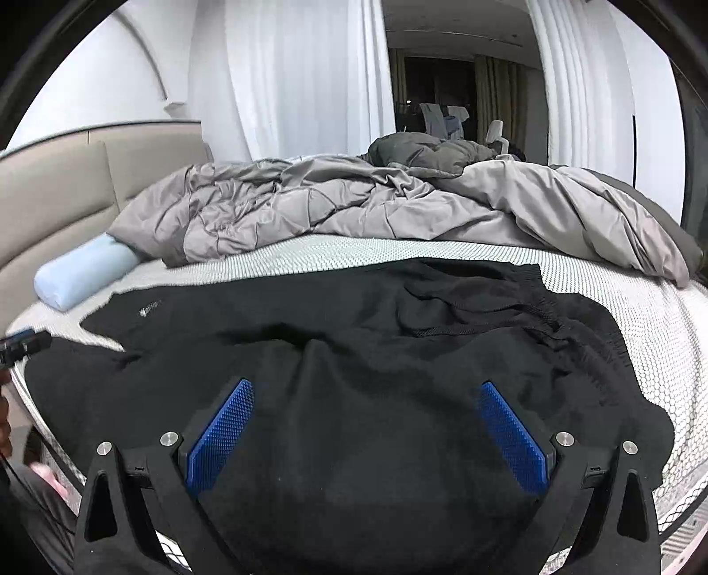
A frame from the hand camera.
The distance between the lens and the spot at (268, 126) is 1582 mm.
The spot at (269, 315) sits 315 mm from the camera.
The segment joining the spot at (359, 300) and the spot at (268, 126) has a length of 1891 mm.
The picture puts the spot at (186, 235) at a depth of 657 mm.
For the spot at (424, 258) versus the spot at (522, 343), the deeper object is the spot at (424, 258).
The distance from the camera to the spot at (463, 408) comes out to 152 mm.
